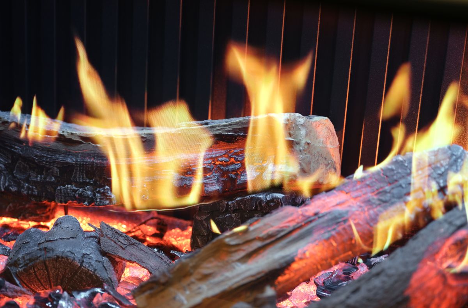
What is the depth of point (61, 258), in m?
1.393
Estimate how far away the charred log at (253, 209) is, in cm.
150.7
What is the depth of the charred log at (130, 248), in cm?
143.1
